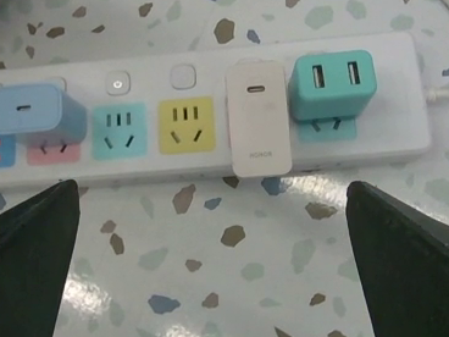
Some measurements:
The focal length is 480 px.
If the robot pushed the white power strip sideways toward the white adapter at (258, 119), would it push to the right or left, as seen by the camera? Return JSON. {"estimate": "right"}
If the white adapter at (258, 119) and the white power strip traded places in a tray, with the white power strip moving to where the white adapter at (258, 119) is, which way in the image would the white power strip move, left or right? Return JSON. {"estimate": "right"}
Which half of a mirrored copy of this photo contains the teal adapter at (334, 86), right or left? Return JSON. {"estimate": "left"}
